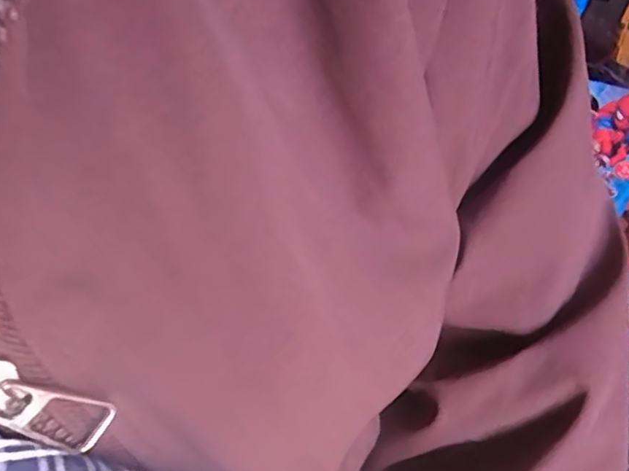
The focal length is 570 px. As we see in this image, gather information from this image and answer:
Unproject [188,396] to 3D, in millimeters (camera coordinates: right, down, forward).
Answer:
(-31, 43, 154)

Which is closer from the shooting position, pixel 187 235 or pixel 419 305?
pixel 187 235

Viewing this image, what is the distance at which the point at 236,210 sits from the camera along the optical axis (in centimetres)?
14.4

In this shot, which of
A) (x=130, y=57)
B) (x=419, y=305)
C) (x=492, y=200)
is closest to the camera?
(x=130, y=57)

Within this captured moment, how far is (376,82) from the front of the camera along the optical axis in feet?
0.53

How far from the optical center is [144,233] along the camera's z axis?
14.0 cm

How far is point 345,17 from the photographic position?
15.5 cm

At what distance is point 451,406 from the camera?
25.4cm

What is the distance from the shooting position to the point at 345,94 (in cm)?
16.8

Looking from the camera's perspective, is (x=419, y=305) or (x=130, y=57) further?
(x=419, y=305)

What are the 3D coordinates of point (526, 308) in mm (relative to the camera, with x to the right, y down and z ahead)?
(103, 35, 259)

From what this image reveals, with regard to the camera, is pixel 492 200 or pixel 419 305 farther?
pixel 492 200

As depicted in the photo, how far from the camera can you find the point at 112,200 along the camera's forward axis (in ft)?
0.45

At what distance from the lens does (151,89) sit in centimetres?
13.2

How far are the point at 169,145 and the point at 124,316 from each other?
0.04 metres

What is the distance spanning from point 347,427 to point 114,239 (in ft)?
0.30

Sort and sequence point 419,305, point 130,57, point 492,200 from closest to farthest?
point 130,57, point 419,305, point 492,200

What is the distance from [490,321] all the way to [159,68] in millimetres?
190

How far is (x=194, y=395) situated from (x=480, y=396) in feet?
0.48

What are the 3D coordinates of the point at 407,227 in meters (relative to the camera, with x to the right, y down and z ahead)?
(0.033, -0.002, 0.197)

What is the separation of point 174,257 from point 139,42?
0.151ft

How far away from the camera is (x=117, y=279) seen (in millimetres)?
141
